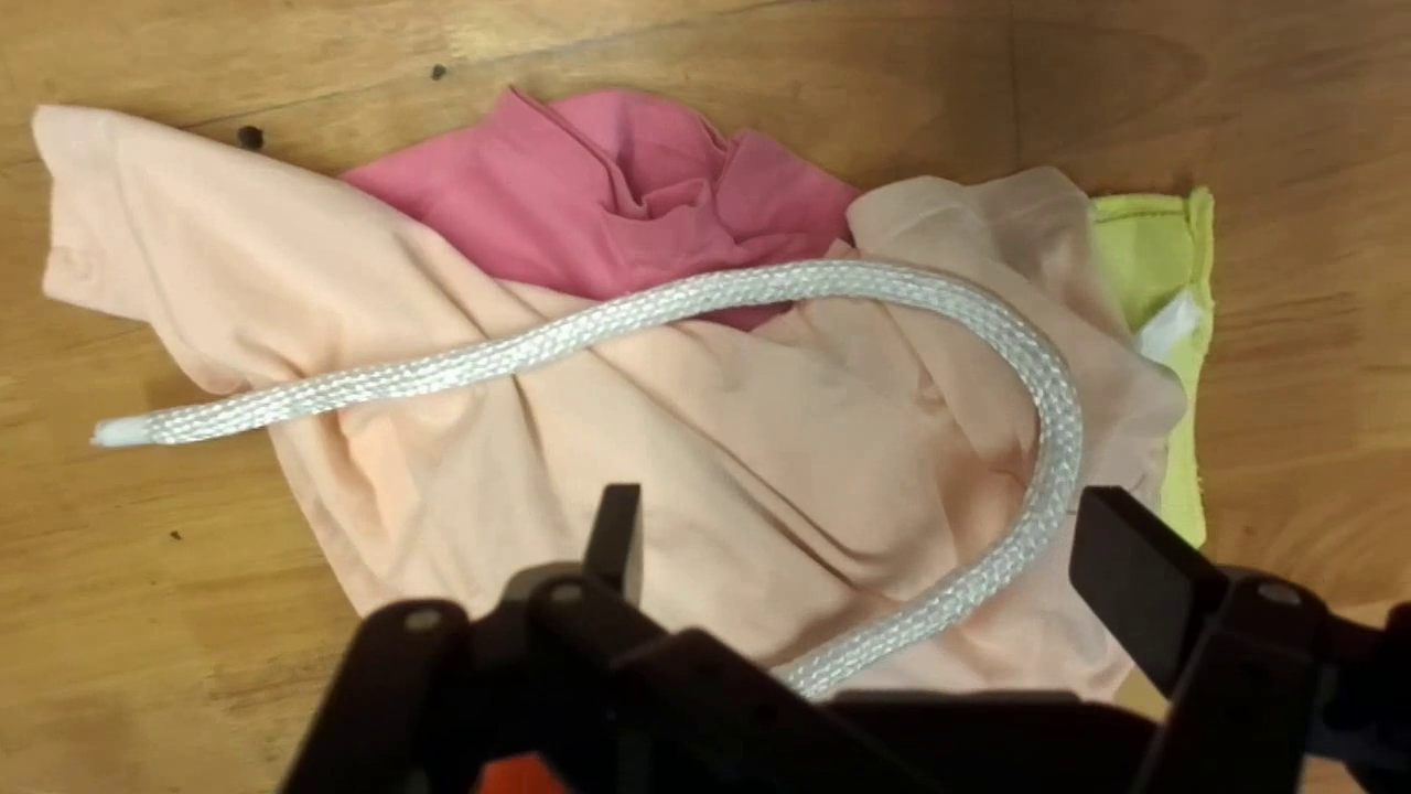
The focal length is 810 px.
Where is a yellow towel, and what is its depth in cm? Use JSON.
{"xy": [1135, 254], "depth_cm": 31.8}
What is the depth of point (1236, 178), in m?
0.317
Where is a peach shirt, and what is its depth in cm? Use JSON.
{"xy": [772, 452], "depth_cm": 28.5}
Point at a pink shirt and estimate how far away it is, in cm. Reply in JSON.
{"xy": [617, 210], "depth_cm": 28.5}
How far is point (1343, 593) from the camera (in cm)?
37.4
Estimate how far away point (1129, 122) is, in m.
0.311
